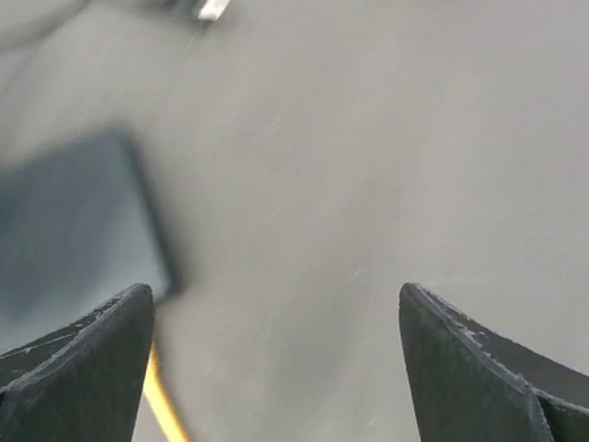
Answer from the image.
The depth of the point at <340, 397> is 26.2 centimetres.
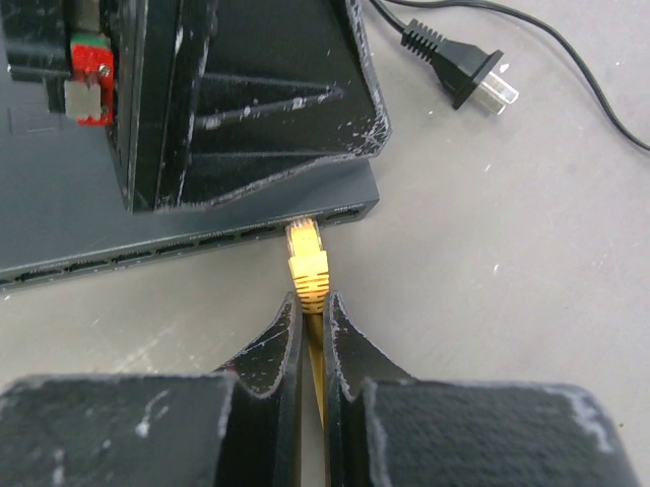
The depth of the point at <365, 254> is 16.3 centimetres.
